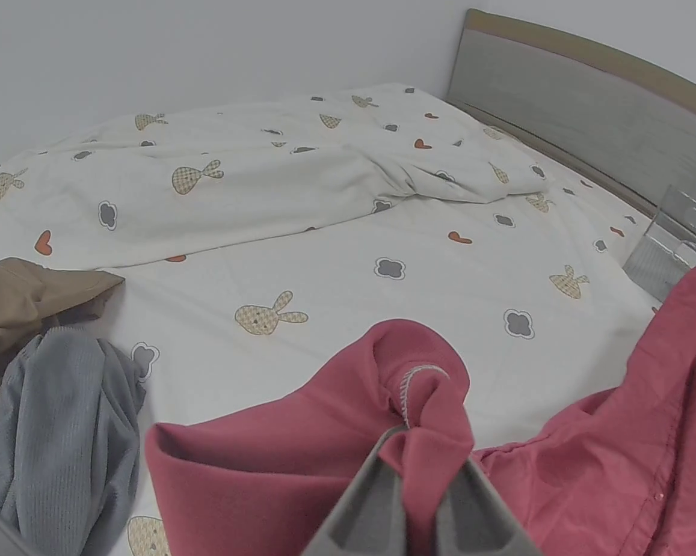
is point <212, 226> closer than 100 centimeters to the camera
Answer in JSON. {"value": true}
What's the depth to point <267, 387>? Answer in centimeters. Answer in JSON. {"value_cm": 30.6}
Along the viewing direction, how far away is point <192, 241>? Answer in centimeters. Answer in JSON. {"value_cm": 45.3}
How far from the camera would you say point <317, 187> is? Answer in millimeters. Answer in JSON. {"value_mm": 499}
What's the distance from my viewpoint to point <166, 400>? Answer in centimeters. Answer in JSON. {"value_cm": 28.4}
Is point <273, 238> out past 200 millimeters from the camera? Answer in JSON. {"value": true}
